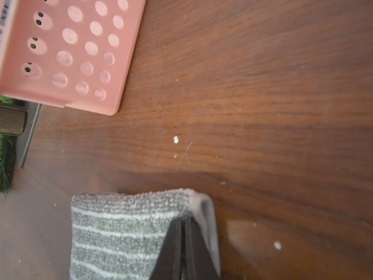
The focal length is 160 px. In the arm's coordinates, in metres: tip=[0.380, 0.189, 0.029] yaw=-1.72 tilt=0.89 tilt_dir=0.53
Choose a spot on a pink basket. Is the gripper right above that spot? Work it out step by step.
Pink basket: pixel (63, 49)
Spot straight below the gripper: (190, 221)
Error right in the picture ≈ -0.067 m
Error up in the picture ≈ 0.109 m
Picture right, in the arm's axes = (cos(yaw), sin(yaw)) = (cos(-1.72), sin(-1.72)) = (-0.149, -0.989)
Picture up, in the arm's axes = (-sin(yaw), cos(yaw)) = (0.989, -0.149)
Move = error right × picture right + error up × picture up = -0.067 × (-0.149, -0.989) + 0.109 × (0.989, -0.149) = (0.118, 0.050) m
Goal = tip + move = (0.380, 0.189) + (0.118, 0.050) = (0.498, 0.239) m
Length of the move = √(0.118² + 0.050²) = 0.128 m
Lined up (within 0.02 m)? 0.128 ≥ 0.02, so no
